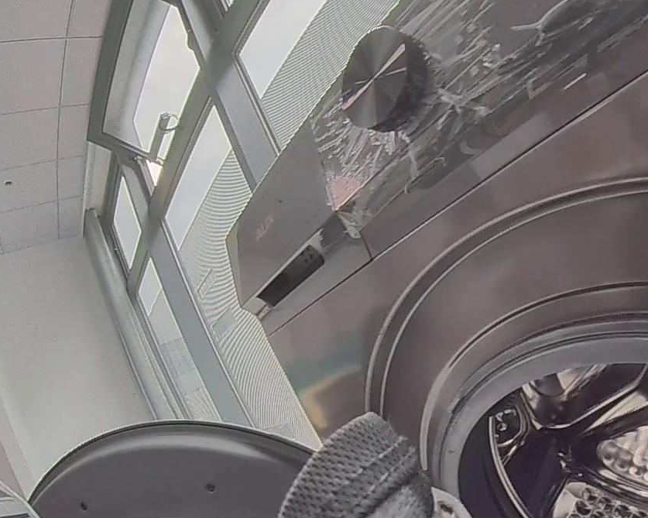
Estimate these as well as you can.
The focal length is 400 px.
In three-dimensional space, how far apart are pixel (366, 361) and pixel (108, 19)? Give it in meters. Roughly 2.603 m in a straight line.
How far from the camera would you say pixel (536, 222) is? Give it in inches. Looks like 7.1 in.
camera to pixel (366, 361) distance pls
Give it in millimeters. 312 mm, roughly.
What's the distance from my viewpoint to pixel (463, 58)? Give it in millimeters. The camera is 180 mm from pixel (463, 58).
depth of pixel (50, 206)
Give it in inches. About 137.2 in.
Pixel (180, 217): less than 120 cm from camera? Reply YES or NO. NO
